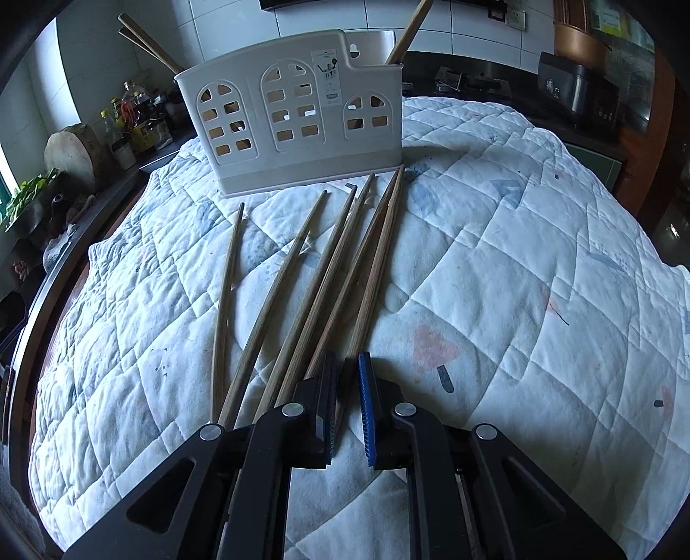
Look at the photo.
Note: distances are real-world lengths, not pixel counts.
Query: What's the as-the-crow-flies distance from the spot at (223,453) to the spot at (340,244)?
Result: Around 141 mm
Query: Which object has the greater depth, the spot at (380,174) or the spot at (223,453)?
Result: The spot at (380,174)
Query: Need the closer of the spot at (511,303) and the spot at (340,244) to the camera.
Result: The spot at (511,303)
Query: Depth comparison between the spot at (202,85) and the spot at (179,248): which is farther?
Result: The spot at (179,248)
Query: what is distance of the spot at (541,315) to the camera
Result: Around 129 mm
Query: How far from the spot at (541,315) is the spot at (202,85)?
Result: Around 303 mm
